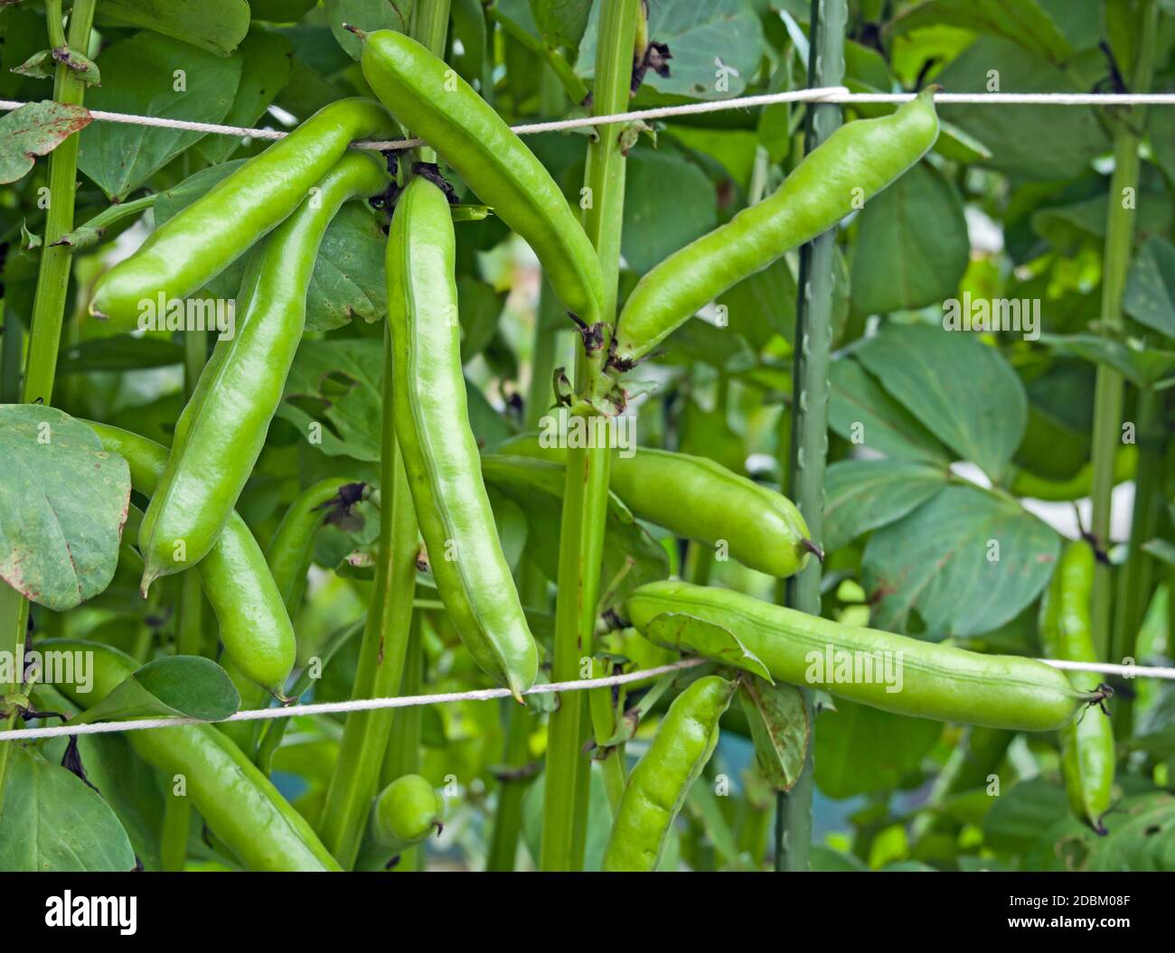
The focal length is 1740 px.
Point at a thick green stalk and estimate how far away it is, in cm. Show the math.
Position in the image: (375, 646)
Endpoints: (347, 866), (389, 331)
Size in pixels = √((389 - 347)² + (866 - 331)²) = 537 px
Real size ≈ 18.4 cm
Distance = focal length · real size / size in pixels = 1740 · 18.4 / 537 = 59.6 cm
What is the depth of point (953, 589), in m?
0.694
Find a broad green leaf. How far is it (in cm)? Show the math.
Position in the image: (958, 564)
Endpoints: (866, 587), (1058, 540)
Size in pixels = √((1058 - 866)² + (587 - 540)²) = 198 px
Real size ≈ 8.0 cm
Distance = focal length · real size / size in pixels = 1740 · 8.0 / 198 = 70.3 cm
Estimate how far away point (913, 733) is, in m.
0.782
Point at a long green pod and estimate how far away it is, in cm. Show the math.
Position in the image: (447, 442)
Endpoints: (406, 188), (518, 695)
Size in pixels = √((518 - 406)² + (695 - 188)²) = 519 px
Real size ≈ 16.1 cm
Distance = focal length · real size / size in pixels = 1740 · 16.1 / 519 = 54.0 cm
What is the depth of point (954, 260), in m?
0.759
